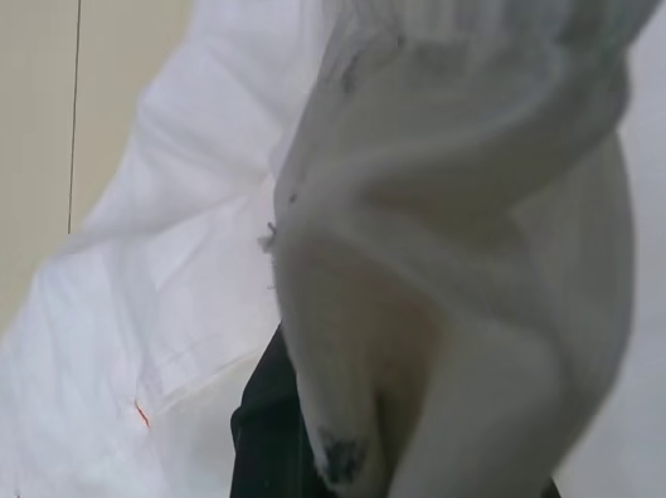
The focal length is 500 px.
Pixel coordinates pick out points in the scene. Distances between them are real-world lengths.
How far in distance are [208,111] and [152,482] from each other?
5.55 inches

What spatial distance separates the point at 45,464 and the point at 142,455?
2.49 inches

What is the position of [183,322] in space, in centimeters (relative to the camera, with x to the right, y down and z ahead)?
(-5.2, 2.6, 17.3)

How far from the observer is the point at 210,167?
187 millimetres

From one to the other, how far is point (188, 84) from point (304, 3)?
0.057 meters

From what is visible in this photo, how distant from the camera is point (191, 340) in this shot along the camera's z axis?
0.169 metres

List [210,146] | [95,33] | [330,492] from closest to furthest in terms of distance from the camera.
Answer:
[330,492] < [210,146] < [95,33]

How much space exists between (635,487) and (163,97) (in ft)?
0.685

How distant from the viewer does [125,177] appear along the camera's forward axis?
20.6 cm

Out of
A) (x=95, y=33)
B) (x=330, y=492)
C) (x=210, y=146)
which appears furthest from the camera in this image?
(x=95, y=33)

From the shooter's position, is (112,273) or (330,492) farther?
(112,273)

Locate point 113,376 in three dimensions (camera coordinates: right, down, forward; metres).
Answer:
(-0.083, 0.049, 0.187)

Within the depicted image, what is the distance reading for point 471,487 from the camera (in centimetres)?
6.6

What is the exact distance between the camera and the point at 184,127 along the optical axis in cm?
19.3

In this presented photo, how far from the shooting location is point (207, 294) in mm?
171

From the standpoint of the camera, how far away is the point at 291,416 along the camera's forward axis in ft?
0.205

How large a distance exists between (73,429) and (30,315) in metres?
0.053

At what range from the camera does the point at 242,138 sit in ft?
0.598

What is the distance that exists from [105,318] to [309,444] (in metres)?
0.154

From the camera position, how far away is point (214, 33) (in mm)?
192

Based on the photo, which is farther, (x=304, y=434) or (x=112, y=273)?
(x=112, y=273)

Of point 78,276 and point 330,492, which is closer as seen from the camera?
point 330,492

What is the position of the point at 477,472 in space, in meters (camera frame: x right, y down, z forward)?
(0.019, 0.030, 0.067)
